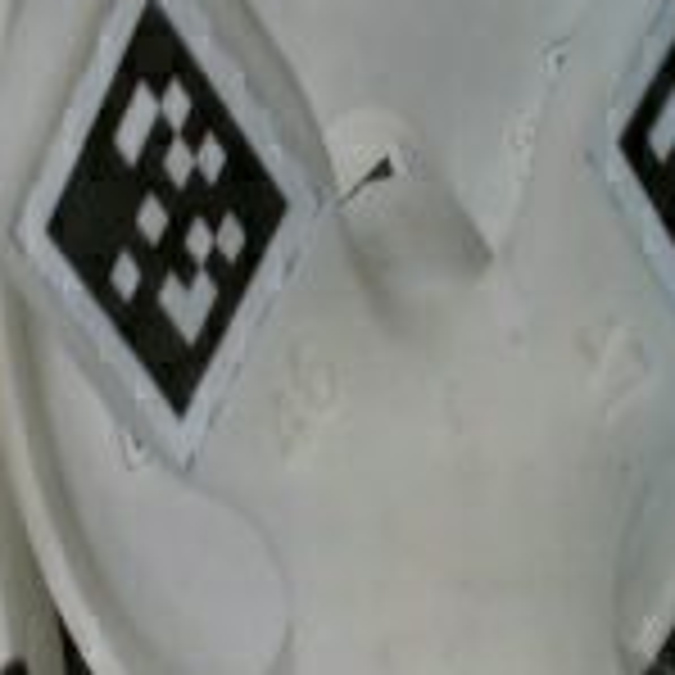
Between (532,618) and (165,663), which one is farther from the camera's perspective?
(165,663)

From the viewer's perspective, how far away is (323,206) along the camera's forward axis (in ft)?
0.260

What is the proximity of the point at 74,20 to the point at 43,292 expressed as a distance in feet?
0.057

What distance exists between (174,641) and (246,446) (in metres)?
0.139

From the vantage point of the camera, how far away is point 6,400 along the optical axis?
0.186 metres

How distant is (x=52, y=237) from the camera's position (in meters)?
0.078

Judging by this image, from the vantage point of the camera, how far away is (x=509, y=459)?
3.40 inches

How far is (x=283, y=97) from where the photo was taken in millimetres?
78

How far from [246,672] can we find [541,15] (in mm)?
132

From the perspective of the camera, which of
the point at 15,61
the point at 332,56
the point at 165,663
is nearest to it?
the point at 15,61

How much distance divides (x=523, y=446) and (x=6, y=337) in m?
0.147

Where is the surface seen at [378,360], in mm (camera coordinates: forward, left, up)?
(83, -5, -1)

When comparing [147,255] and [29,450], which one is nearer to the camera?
[147,255]

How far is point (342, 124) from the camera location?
18.8 cm

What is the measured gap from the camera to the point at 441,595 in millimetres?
89

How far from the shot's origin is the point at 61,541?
7.66 inches

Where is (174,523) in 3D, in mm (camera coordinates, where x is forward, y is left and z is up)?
(205, 47, -30)

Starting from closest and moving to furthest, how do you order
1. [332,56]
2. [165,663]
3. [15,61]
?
[15,61]
[332,56]
[165,663]

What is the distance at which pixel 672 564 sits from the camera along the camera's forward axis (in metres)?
0.200

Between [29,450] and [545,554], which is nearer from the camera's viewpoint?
[545,554]

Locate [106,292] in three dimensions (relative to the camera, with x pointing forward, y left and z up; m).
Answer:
(0.079, 0.026, 0.003)

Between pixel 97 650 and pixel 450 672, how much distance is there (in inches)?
5.45
